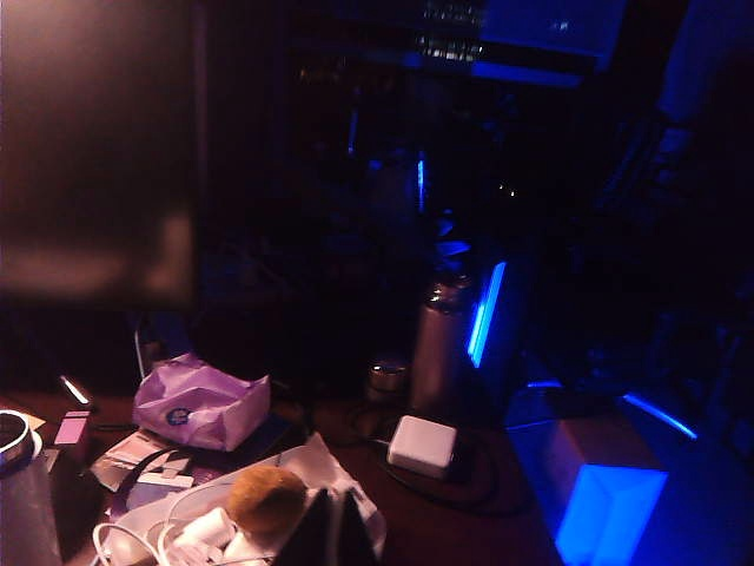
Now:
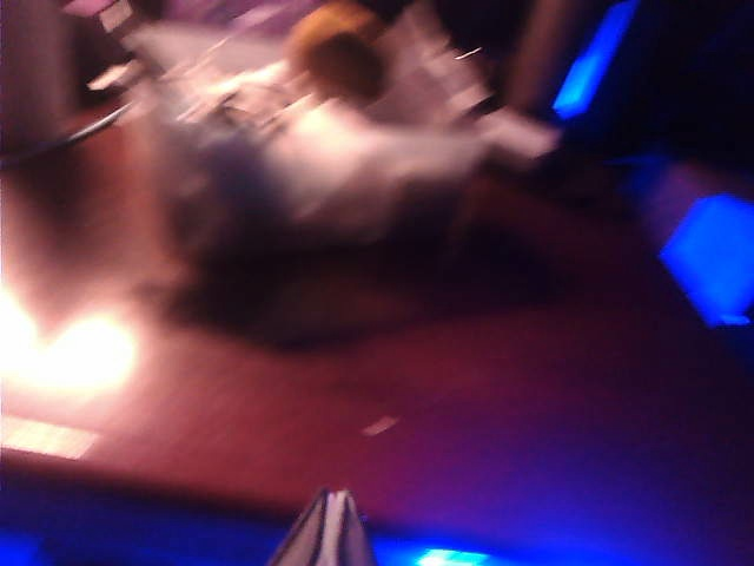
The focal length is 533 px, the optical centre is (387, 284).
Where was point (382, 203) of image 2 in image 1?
out of view
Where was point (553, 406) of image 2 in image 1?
out of view
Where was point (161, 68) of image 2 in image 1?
out of view
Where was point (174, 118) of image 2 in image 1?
out of view
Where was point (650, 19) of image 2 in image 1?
[520, 274]
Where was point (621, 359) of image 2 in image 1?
out of view
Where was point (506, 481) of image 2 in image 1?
out of view
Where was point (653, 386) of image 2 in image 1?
out of view
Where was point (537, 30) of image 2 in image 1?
[423, 351]
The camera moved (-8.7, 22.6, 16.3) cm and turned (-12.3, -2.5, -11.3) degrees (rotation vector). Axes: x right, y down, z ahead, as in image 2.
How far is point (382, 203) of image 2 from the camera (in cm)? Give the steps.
In image 1: out of view, so can't triangulate
Estimated depth ≈ 36.1 cm
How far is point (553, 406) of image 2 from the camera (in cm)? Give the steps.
In image 1: out of view, so can't triangulate
Estimated depth ≈ 29.9 cm
